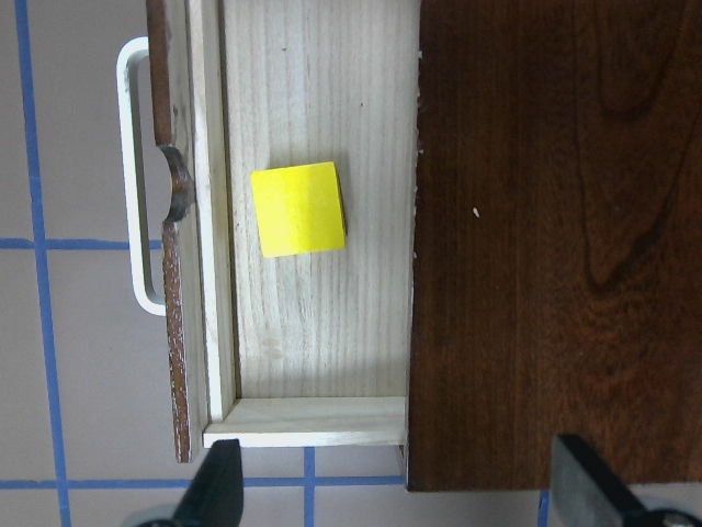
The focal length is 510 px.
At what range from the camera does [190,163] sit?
0.953 feet

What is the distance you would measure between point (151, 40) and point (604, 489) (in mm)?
269

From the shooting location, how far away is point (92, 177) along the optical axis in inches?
17.87

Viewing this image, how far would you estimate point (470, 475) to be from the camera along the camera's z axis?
28.2 centimetres

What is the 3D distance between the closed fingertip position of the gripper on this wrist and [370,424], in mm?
170

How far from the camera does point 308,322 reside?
355 millimetres

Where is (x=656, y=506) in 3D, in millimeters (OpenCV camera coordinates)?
(318, 254, 532)

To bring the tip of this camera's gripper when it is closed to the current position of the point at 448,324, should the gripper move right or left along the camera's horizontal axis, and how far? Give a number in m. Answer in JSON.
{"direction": "right", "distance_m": 0.037}

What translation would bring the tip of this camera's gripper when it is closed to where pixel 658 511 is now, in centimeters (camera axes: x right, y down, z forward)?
(5.1, -0.6, -5.5)

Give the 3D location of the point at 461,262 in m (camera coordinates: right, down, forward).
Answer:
(0.055, -0.001, 0.262)

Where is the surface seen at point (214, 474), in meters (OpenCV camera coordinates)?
(-0.034, 0.051, 0.124)

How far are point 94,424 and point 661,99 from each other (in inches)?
20.62

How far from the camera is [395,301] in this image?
0.353 m

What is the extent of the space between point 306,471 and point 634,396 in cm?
33.0

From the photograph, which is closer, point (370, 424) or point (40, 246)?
point (370, 424)

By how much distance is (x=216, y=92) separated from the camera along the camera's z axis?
1.028ft

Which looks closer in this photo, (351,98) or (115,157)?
(351,98)

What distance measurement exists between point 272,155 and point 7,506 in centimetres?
45.5

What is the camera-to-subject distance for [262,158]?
336 millimetres

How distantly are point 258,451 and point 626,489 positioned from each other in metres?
0.438

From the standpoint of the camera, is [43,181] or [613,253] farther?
[43,181]

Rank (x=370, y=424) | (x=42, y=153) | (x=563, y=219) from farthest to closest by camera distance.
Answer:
(x=42, y=153) → (x=370, y=424) → (x=563, y=219)

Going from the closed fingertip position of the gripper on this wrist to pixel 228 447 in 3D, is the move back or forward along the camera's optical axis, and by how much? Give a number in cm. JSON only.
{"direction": "back", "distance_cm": 2.2}

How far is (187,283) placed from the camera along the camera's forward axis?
28.8 cm

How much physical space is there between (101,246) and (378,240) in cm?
27.3

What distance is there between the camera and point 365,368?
1.183ft

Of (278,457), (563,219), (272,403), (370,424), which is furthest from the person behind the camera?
(278,457)
